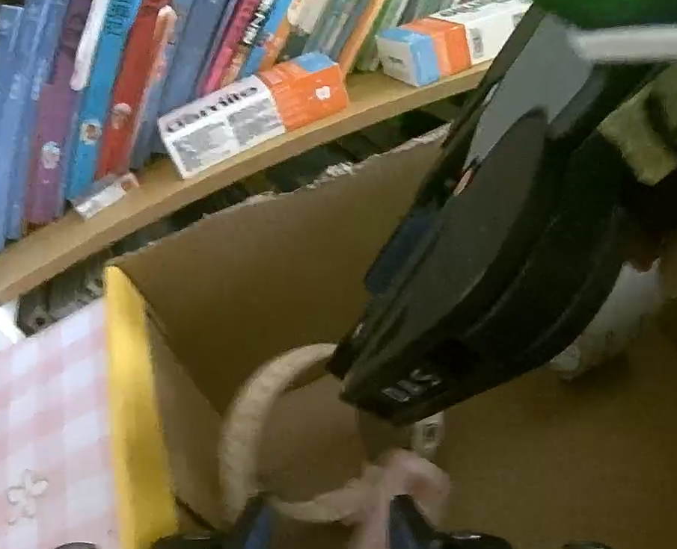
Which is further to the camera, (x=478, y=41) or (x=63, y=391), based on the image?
(x=478, y=41)

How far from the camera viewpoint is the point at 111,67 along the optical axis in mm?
400

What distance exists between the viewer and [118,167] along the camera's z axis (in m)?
0.439

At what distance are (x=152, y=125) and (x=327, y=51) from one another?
0.521 feet

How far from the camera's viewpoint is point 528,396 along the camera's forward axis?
246 millimetres

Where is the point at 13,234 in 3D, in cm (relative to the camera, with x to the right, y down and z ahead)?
(-28.8, -4.7, 44.0)

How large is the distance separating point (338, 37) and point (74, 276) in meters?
0.300

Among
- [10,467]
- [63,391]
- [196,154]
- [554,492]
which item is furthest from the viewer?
[196,154]

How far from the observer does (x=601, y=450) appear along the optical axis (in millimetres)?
217

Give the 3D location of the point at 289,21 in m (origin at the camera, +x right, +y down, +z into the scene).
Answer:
(-0.039, -0.215, 0.434)

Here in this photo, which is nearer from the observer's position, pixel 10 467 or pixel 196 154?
pixel 10 467

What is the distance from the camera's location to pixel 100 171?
0.441m

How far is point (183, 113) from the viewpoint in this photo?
0.426 meters

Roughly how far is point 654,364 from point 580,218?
207 millimetres

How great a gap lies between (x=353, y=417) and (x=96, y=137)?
12.66 inches

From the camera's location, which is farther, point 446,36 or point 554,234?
point 446,36

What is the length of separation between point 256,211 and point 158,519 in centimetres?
12.6

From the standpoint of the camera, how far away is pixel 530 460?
0.735ft

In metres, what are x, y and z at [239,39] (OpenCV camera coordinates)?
(-0.079, -0.196, 0.426)

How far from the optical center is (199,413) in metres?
0.241

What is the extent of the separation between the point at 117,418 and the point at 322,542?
0.118 metres

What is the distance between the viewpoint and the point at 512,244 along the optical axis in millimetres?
80

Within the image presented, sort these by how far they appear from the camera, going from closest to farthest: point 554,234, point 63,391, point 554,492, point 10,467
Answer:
1. point 554,234
2. point 554,492
3. point 10,467
4. point 63,391
